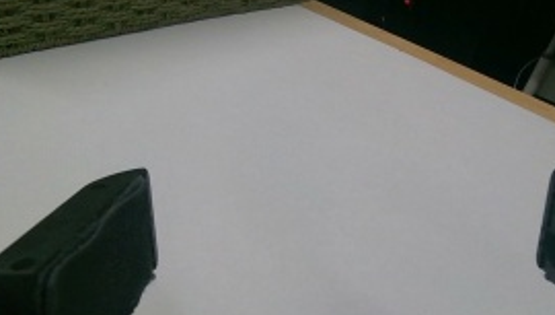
[request] How far back from the lens is point 424,258? Give it in centimetres.
[reply] Approximately 22.3 cm
[request] Camera distance of point 210,272? Give it in centimetres.
[reply] Approximately 19.7 cm
[request] Between point 15,95 and point 210,272, what's the distance? Give it in centimetres.
[reply] Approximately 17.8 cm
[request] Do you think point 467,7 or point 216,293 is closer to the camera?
[reply] Point 216,293
[request] distance from camera to point 506,141? Give it in centimetres.
[reply] Approximately 34.0 cm
[request] Give me the range from the camera to point 364,143. Give it in centimetres.
[reply] Approximately 30.2 cm
